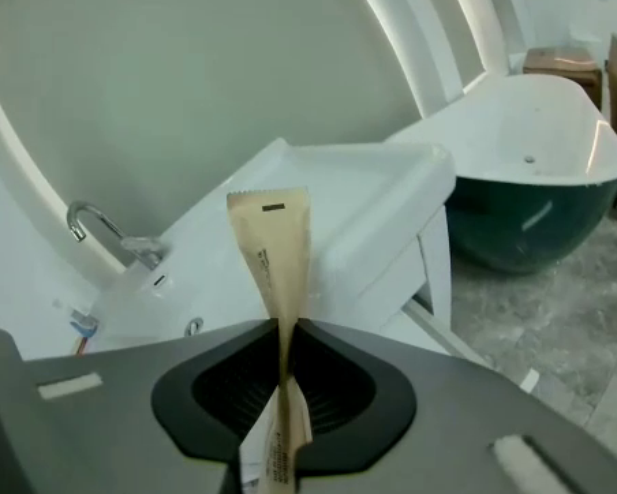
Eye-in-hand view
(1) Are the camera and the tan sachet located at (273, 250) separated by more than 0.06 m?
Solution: Yep
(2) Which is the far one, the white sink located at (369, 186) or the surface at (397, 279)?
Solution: The white sink located at (369, 186)
